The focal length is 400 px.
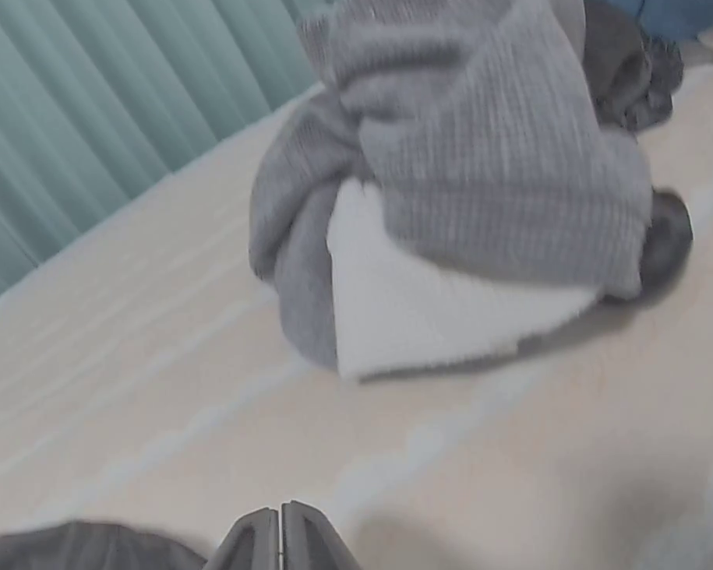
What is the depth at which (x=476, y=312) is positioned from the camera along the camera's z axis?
130mm

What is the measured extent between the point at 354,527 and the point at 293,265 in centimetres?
12.1

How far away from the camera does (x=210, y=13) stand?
104.6 centimetres

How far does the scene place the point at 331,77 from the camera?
190mm

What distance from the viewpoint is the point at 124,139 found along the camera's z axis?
3.617 feet

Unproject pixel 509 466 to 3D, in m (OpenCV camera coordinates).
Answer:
(0.047, 0.053, 0.113)

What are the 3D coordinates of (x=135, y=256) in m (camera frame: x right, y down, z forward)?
(-0.276, -0.038, 0.458)

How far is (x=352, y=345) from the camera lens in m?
0.149

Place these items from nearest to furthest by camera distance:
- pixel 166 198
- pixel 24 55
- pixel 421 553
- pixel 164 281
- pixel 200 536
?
1. pixel 421 553
2. pixel 200 536
3. pixel 164 281
4. pixel 166 198
5. pixel 24 55

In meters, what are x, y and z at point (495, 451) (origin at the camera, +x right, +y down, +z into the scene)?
(0.044, 0.050, 0.118)

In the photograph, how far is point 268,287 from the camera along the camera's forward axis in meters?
0.249

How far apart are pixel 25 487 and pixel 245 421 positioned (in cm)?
16.3

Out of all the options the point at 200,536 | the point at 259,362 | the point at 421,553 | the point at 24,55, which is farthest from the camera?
the point at 24,55

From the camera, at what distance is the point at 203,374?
0.202 m

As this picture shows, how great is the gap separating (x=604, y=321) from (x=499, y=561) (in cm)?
9.0

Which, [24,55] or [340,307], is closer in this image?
[340,307]

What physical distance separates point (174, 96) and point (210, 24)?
0.253m

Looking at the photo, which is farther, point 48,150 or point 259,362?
point 48,150

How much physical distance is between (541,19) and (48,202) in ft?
4.761

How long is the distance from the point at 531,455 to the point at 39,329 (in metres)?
0.548

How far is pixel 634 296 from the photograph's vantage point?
0.463 feet

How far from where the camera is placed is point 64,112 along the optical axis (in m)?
0.990
